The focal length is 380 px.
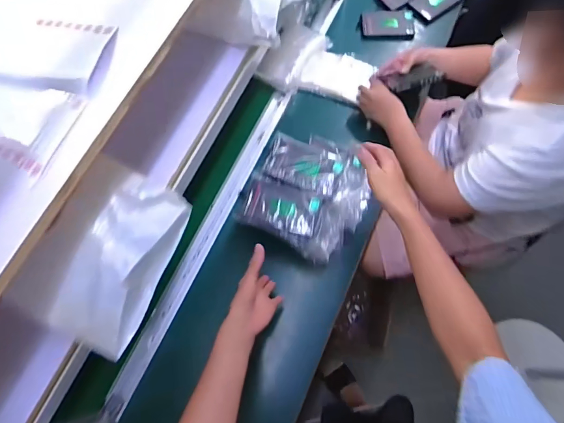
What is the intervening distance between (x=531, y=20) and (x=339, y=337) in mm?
1050

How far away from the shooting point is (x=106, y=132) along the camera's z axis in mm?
359

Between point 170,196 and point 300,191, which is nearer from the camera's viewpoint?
point 170,196

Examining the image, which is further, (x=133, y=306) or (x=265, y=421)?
(x=265, y=421)

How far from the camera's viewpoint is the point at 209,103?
0.67m

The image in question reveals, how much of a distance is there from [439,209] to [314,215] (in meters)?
0.29

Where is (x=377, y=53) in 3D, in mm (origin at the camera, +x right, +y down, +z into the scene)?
(242, -402, 976)

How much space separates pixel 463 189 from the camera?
0.73 metres

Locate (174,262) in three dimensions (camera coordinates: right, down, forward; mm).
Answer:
(-227, 108, 816)

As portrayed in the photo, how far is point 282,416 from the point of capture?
0.70 metres

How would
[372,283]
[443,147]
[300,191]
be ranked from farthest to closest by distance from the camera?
[372,283]
[443,147]
[300,191]

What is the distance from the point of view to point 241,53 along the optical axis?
0.70 metres

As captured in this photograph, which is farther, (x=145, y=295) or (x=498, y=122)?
(x=498, y=122)

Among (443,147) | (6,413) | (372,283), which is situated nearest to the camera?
(6,413)

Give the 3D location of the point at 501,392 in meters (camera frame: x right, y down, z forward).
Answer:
(0.219, 0.181, 0.385)

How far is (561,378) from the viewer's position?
3.873ft

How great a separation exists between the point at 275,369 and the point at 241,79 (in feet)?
1.82

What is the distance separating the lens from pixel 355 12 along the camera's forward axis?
3.303 ft

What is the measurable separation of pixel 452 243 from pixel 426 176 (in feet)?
0.83

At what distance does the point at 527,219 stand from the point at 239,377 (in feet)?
2.29

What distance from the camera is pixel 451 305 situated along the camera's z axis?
501 mm

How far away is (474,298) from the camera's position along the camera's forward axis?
49.8 cm

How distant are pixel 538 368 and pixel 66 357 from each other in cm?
133.6
